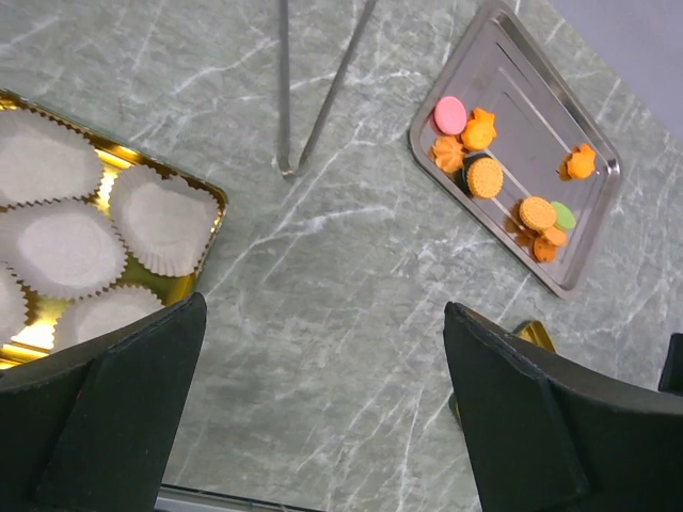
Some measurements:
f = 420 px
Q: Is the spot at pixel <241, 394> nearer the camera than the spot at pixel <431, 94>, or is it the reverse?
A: The spot at pixel <241, 394>.
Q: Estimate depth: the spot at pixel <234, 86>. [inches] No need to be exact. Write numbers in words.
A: Fifteen inches.
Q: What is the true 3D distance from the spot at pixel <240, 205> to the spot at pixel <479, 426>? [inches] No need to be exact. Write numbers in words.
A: Twelve inches.
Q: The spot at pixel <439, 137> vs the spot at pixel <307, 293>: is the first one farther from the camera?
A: Yes.
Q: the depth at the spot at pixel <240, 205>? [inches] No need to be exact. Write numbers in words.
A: Fifteen inches.
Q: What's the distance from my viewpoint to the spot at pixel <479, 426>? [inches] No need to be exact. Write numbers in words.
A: Four inches.
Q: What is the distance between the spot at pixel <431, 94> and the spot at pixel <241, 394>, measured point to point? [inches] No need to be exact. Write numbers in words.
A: Fifteen inches.
